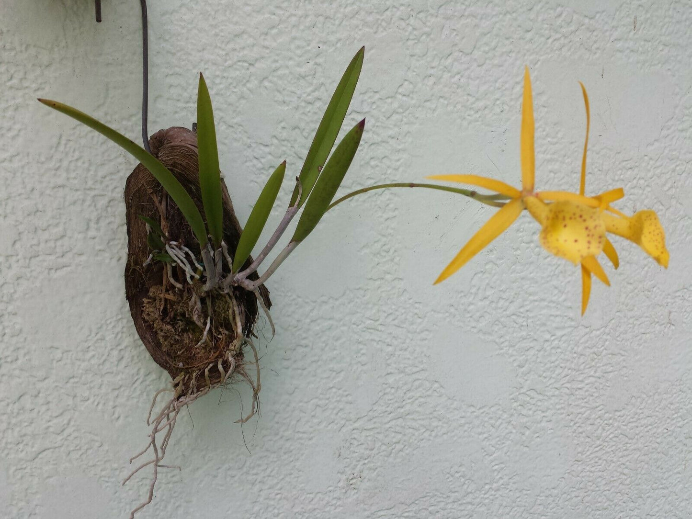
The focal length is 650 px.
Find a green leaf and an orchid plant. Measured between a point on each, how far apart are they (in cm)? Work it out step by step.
Green leaf: pixel (208, 164), depth ≈ 41.2 cm
Orchid plant: pixel (325, 179), depth ≈ 38.7 cm
Offset across the image ≈ 7.6 cm
Depth offset = 41.2 - 38.7 = 2.5 cm
Distance = √(offset across the image² + depth offset²) = √(7.6² + 2.5²) = 8.0 cm
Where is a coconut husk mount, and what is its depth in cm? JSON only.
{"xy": [172, 301], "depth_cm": 48.2}
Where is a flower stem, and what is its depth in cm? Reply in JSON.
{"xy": [457, 190], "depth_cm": 35.3}
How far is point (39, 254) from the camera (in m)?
0.500
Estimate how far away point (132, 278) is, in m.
0.482
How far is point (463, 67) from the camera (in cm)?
58.3
